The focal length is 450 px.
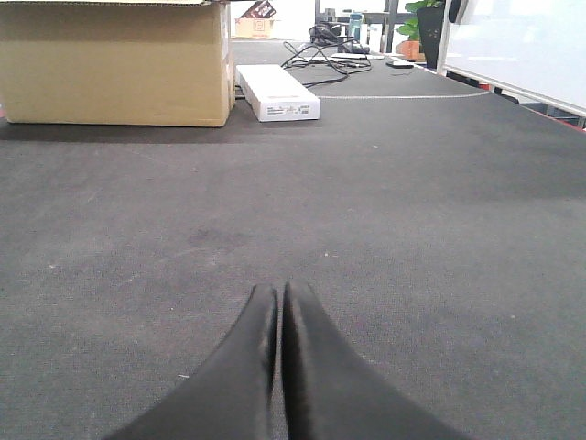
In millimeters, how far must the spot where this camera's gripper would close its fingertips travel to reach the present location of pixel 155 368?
254

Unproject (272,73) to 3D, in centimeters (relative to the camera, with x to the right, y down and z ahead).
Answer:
(-3.3, -37.0, 133.1)

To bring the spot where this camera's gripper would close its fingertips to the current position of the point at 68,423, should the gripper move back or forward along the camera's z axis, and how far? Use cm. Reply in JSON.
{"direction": "forward", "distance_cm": 17.3}

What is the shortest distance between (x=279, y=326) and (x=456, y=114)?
3.267ft

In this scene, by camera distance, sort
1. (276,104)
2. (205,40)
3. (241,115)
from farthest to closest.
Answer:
(241,115), (276,104), (205,40)

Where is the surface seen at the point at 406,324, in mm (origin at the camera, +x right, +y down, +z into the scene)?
(104, 106, 385)

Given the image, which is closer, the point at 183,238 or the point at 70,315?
the point at 70,315

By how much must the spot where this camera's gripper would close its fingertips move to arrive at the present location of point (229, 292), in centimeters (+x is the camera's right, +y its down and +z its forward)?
(-5.1, 5.7, 30.3)

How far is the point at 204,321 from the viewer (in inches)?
15.19

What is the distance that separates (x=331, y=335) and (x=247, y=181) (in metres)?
0.604

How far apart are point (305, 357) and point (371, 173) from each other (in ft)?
2.172

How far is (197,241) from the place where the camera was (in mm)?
513

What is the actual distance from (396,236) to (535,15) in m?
0.987

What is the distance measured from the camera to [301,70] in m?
1.797

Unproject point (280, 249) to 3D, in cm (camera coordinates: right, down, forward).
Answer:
(-0.3, 5.5, 49.8)

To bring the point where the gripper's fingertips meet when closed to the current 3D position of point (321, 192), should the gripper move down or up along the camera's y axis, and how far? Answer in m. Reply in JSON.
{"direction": "up", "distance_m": 0.041}

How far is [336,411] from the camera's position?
0.065 meters

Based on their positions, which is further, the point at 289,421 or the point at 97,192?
the point at 97,192

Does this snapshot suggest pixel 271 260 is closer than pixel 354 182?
Yes

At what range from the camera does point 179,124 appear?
3.166ft

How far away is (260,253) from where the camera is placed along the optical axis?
49.1cm

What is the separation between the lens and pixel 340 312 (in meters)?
0.398

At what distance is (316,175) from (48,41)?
0.589m

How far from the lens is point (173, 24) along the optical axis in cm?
86.8

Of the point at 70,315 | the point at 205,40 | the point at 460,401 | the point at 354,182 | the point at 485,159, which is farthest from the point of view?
the point at 205,40

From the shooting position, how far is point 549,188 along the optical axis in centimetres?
67.3

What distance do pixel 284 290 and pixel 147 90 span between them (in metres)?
0.904
